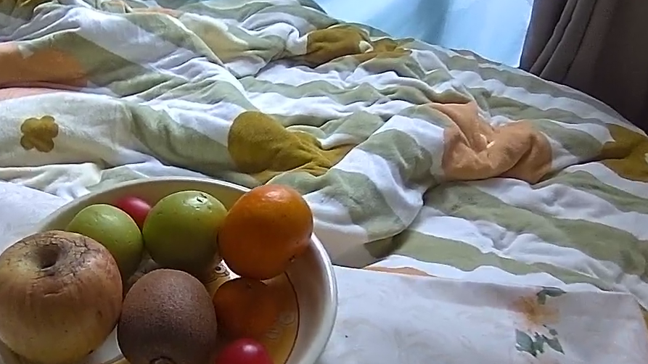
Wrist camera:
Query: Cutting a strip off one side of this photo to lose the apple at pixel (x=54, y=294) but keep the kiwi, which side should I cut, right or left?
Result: left
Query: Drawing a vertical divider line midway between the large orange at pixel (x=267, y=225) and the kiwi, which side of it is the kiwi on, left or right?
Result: left
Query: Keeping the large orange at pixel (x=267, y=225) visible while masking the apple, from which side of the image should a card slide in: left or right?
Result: left
